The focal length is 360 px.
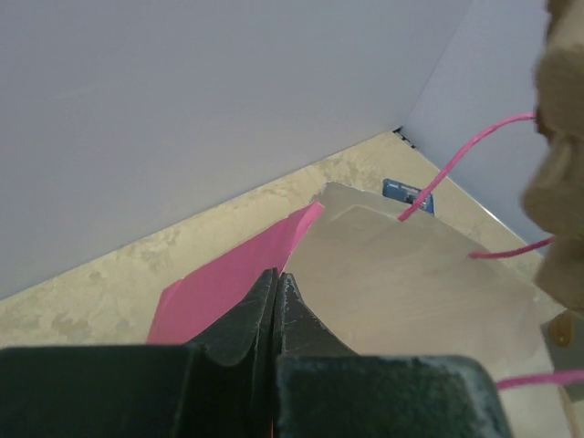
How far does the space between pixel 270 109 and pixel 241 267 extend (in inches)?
14.40

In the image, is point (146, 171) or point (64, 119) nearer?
point (64, 119)

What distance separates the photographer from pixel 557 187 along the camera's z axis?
0.10 meters

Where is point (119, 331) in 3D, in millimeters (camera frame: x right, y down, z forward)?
(-215, 132, 423)

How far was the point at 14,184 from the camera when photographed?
0.33 m

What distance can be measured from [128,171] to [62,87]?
0.12m

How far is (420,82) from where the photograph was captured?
0.75m

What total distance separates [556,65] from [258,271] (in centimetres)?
12.9

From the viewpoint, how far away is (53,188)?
0.36m

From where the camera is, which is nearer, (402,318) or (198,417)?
(198,417)

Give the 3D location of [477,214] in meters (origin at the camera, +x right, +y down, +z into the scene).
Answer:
(0.359, -0.014, 0.706)

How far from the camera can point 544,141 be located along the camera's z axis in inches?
25.33

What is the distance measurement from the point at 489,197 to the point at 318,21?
53.6cm

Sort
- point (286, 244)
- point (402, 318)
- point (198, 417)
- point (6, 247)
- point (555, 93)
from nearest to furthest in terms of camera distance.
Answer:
1. point (198, 417)
2. point (555, 93)
3. point (286, 244)
4. point (6, 247)
5. point (402, 318)

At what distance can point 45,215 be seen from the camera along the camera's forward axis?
37.9cm

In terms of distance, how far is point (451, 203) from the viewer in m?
0.71

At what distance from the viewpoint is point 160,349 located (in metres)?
0.03

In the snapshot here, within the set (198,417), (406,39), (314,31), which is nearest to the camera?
(198,417)

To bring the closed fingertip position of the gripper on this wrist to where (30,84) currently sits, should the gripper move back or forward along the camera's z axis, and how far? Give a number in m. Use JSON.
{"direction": "forward", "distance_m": 0.138}

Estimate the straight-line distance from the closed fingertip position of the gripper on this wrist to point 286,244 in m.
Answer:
0.02

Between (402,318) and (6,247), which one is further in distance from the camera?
(402,318)

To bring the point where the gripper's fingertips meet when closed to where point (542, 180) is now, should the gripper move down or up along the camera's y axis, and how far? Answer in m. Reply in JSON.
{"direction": "up", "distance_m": 0.037}

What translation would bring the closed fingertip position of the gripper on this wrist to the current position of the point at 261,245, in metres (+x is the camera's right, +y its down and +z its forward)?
(-0.010, -0.013, 0.027)

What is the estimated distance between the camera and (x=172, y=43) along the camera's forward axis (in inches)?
13.41

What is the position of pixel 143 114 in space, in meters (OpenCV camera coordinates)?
(-0.163, -0.113, 0.373)

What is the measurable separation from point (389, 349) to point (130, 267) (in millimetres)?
365

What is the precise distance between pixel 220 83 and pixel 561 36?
38.0 cm
